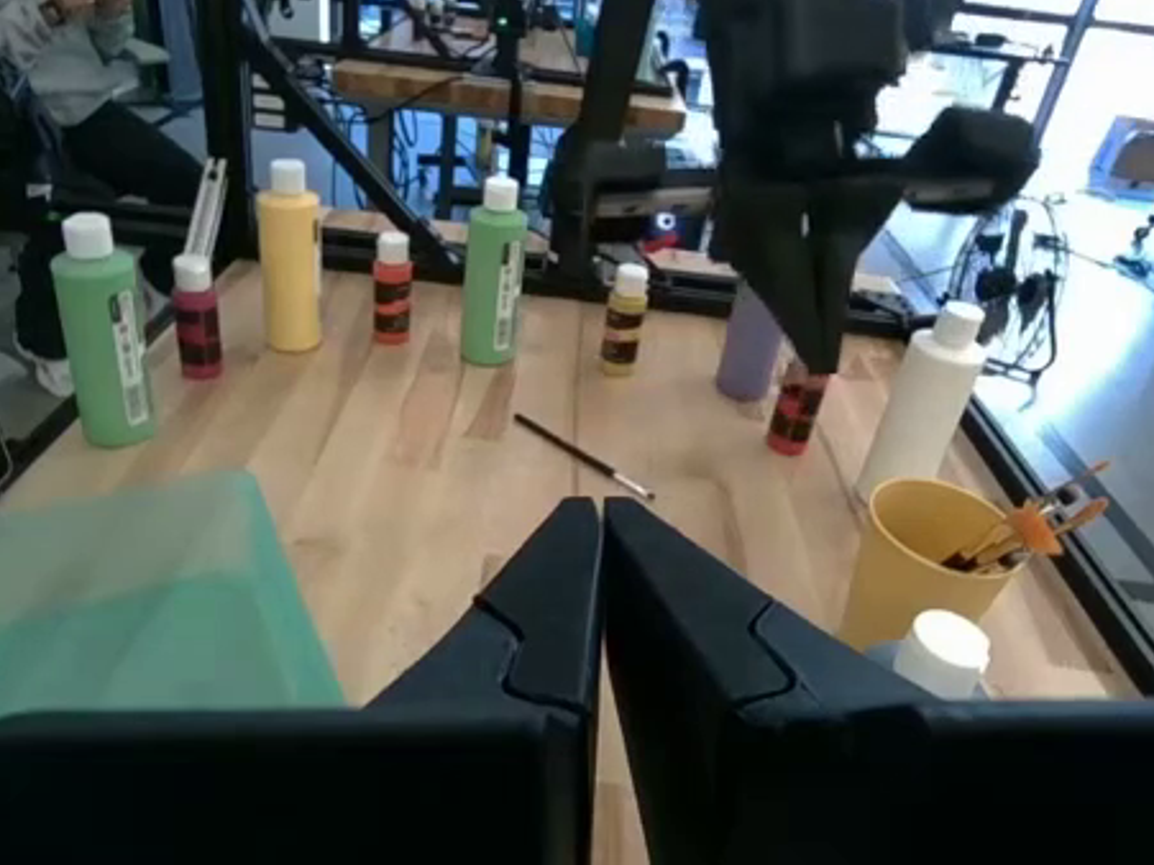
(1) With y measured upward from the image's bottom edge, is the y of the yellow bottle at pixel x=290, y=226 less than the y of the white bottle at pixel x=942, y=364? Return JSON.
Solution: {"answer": "no"}
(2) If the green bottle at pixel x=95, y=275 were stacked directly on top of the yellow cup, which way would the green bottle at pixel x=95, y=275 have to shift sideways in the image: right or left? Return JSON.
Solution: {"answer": "right"}
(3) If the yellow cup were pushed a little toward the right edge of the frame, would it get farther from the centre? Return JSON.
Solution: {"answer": "yes"}
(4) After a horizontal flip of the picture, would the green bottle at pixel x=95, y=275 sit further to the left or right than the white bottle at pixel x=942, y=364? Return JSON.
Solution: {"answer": "right"}
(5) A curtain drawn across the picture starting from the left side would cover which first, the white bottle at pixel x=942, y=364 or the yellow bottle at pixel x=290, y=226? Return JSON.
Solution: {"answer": "the yellow bottle"}
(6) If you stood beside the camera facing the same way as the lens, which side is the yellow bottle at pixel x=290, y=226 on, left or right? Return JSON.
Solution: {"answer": "left"}
